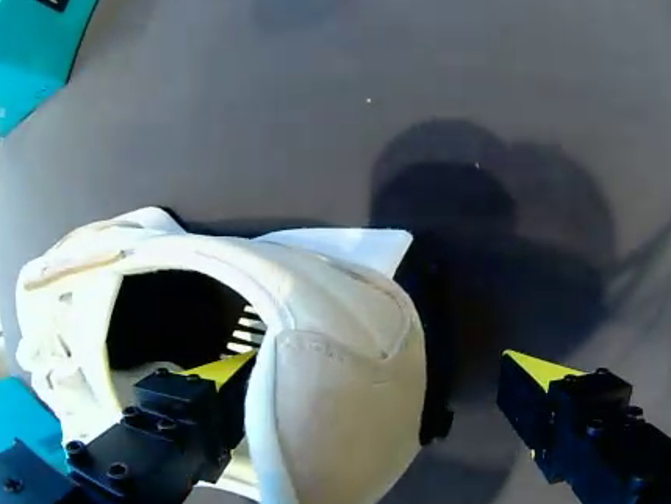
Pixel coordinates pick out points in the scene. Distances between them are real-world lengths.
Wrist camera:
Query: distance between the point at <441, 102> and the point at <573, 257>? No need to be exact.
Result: 0.10 m.
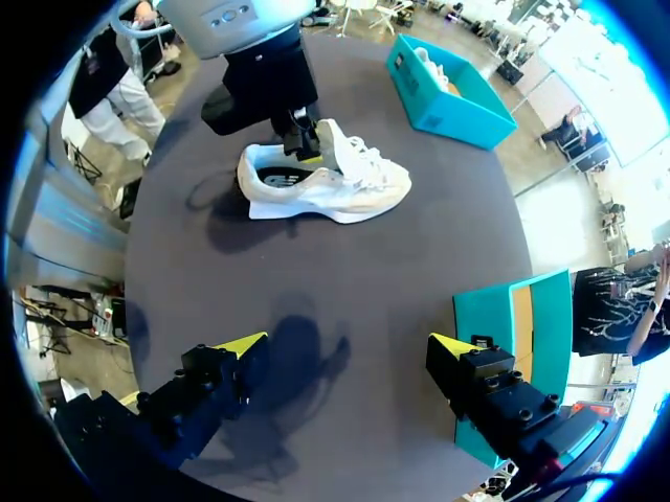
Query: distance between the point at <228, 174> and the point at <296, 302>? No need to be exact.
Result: 0.27 m.
